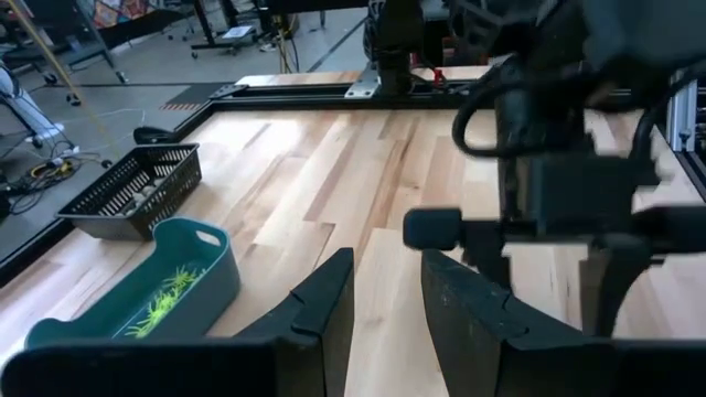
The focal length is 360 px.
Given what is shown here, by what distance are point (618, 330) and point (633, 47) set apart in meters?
0.21

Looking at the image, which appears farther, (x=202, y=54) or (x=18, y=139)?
(x=202, y=54)

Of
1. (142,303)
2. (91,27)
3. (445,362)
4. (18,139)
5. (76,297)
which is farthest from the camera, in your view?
(91,27)

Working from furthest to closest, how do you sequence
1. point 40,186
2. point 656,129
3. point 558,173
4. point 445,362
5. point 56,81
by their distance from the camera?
point 56,81 > point 40,186 > point 656,129 > point 558,173 > point 445,362

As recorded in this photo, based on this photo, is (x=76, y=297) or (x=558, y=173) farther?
(x=76, y=297)

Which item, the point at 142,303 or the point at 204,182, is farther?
the point at 204,182

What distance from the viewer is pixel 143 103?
3.29 metres

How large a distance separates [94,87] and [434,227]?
4780 millimetres

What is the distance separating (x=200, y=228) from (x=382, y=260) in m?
0.18

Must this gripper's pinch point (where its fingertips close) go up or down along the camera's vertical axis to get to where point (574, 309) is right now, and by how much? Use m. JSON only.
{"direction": "down", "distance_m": 0.067}

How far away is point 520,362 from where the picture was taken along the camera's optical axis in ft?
0.18

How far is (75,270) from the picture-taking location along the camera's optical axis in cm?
41.1

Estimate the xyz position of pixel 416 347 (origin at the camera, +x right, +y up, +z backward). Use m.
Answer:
(0.047, -0.115, -0.280)

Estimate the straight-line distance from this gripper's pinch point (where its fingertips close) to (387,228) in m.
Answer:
0.28

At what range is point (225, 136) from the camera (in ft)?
2.04

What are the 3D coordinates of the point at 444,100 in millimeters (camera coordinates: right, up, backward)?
(139, 160, -565)

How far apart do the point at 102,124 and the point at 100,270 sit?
335.0cm

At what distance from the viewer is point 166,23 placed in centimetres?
513.2

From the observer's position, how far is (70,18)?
367.0 centimetres

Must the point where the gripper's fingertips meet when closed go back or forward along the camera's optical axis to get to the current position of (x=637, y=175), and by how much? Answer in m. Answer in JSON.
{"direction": "forward", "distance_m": 0.057}

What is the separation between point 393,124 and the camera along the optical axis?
0.56 m

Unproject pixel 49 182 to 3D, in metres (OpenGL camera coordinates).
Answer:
(-2.076, 0.129, -2.388)

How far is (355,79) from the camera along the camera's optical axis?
70.3cm

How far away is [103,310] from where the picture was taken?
32.0 centimetres

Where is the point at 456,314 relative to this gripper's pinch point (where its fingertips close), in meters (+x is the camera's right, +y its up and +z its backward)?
(0.012, -0.006, 0.032)

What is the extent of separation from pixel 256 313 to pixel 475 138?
36.2 cm

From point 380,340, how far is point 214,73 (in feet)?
12.79
